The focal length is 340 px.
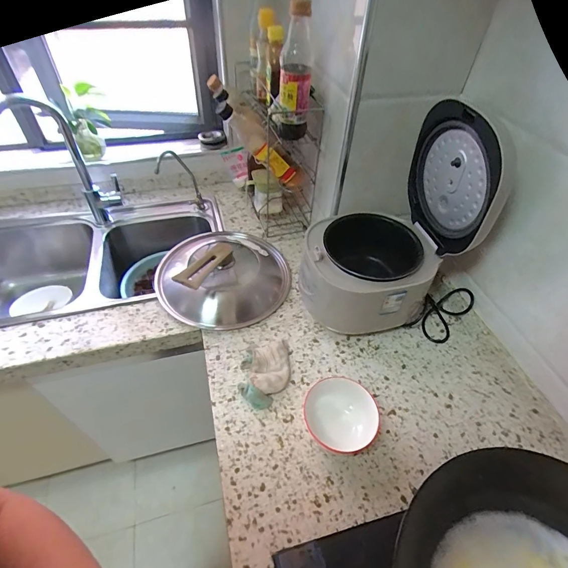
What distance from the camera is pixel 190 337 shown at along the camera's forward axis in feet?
2.507

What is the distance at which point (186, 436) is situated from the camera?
1.184m

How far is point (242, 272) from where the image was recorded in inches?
33.22

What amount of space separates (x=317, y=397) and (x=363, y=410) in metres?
0.083

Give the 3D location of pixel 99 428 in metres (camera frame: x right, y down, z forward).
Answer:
(-0.580, 0.456, 1.070)

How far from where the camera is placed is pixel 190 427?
45.93 inches

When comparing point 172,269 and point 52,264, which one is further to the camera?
point 52,264

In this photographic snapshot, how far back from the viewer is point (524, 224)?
2.045ft

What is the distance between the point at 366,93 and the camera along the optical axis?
663 mm

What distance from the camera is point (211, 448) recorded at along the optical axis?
4.238ft

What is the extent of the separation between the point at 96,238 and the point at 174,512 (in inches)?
37.49

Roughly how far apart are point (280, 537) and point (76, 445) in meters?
0.869

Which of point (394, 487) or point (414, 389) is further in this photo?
point (414, 389)

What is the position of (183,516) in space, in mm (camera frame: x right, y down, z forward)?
(-343, 797, 1164)

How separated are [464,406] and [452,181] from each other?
42.8cm

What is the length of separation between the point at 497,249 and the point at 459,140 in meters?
0.252

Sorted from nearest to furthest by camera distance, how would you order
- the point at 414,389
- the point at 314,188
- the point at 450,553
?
the point at 450,553, the point at 414,389, the point at 314,188

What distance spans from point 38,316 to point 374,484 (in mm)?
765

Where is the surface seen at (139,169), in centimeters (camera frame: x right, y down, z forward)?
(-44.7, -35.3, 105.0)

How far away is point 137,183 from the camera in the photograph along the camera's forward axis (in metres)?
1.084

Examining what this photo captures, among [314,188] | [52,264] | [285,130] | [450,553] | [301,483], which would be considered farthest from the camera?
[52,264]

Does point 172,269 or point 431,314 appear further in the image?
point 172,269

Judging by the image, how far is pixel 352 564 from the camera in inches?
18.90
